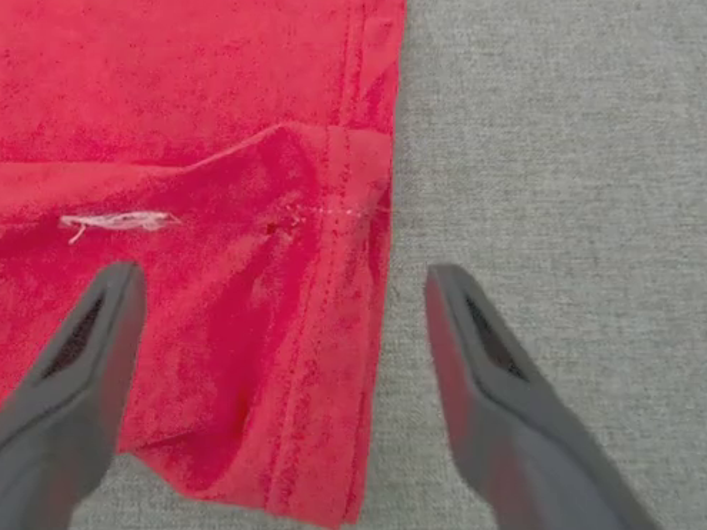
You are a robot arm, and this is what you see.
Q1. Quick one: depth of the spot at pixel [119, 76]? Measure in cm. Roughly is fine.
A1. 20 cm.

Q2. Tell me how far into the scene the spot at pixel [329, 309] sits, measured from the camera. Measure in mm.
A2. 174 mm.

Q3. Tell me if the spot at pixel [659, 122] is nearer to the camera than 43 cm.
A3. Yes.

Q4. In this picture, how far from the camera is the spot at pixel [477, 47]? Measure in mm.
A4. 218 mm.

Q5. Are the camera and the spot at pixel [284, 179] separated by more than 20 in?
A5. No.

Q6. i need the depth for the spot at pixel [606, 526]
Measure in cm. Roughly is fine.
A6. 7 cm.

